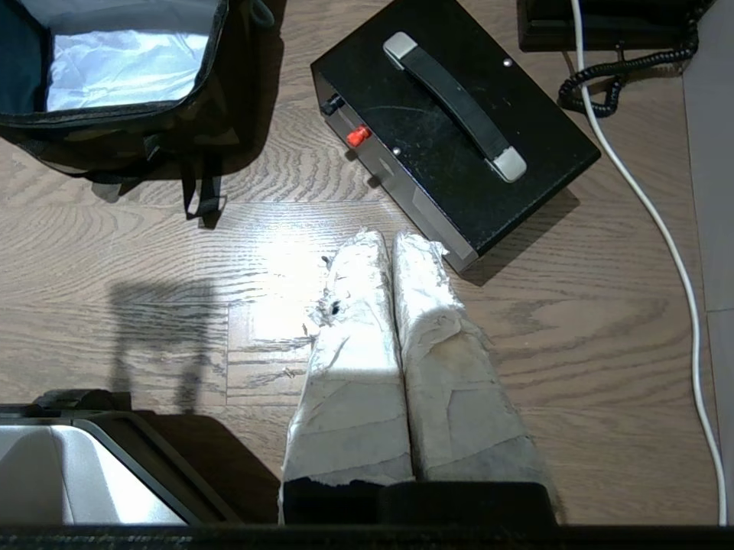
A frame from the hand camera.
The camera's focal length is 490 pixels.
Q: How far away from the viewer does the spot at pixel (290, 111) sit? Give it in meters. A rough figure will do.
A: ~0.68 meters
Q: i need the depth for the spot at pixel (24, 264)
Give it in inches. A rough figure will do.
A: ~26 inches
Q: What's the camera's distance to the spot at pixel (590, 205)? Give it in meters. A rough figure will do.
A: ~0.66 meters
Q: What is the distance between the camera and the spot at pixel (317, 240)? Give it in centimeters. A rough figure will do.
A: ~66 centimeters
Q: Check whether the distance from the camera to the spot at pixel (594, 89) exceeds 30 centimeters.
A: yes
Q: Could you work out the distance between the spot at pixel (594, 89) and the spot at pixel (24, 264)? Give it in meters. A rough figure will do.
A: ~0.81 meters
